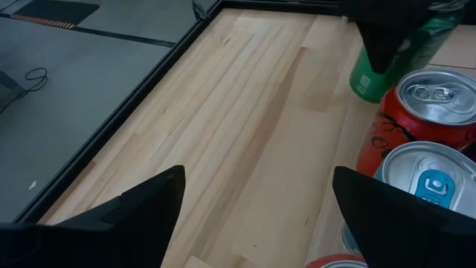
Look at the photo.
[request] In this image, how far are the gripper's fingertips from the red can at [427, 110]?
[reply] My estimate: 135mm.
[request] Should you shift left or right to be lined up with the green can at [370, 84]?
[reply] The green can at [370, 84]? right.
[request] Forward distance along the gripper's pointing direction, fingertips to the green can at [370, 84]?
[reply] 196mm more.
